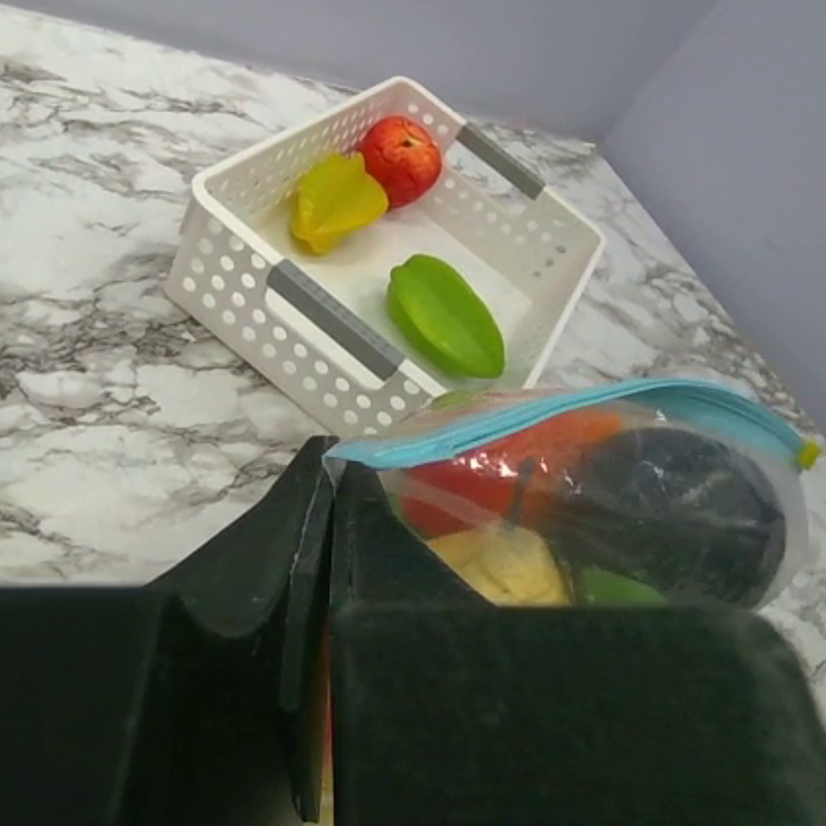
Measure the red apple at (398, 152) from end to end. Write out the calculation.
Real size ≈ 6.3 cm
Edges: (378, 121), (424, 192)
Size in pixels = √((424 - 378)² + (192 - 121)²) = 85 px
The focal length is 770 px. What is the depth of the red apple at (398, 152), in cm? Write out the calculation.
Distance = focal length · real size / size in pixels = 770 · 6.3 / 85 = 57.1 cm
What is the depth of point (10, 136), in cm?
47.3
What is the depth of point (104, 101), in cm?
54.1
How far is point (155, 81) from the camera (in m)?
0.587
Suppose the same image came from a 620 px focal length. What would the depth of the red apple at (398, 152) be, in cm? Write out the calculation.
Distance = focal length · real size / size in pixels = 620 · 6.3 / 85 = 46.0 cm
